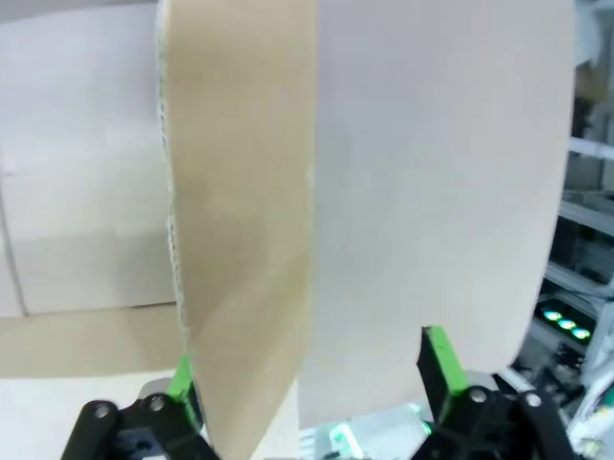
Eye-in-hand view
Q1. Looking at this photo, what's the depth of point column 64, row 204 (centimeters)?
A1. 25.6 centimeters.

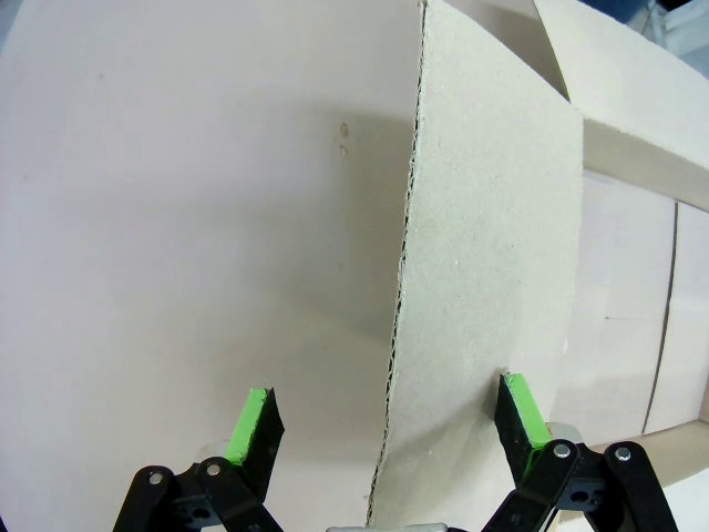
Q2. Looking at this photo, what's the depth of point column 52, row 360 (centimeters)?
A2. 24.0 centimeters.

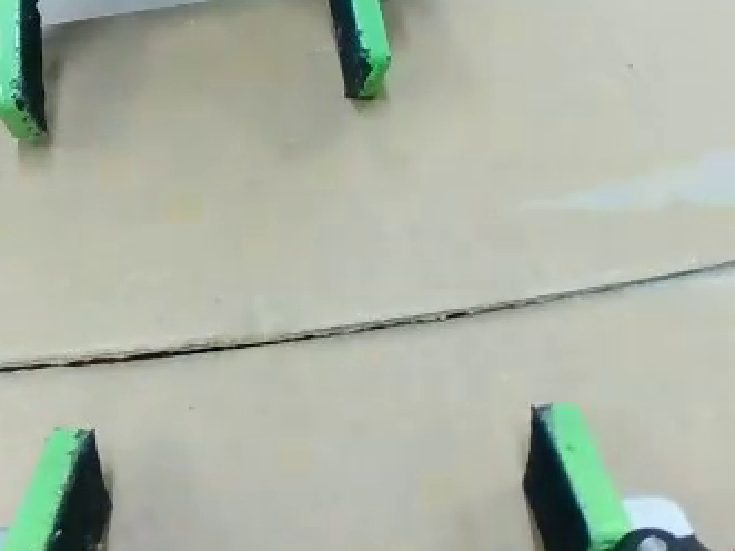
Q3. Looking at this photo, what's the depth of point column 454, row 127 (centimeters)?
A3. 21.1 centimeters.

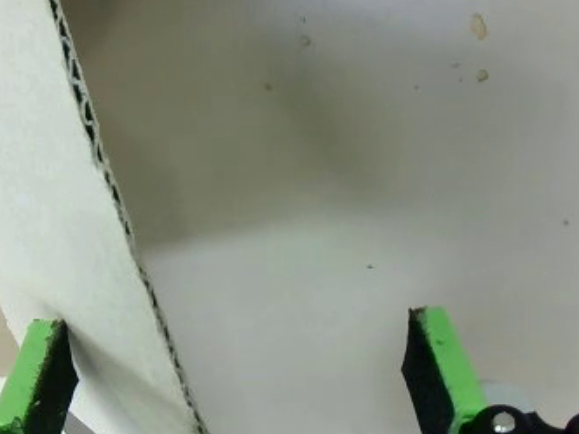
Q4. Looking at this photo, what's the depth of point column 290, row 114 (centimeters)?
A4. 27.8 centimeters.

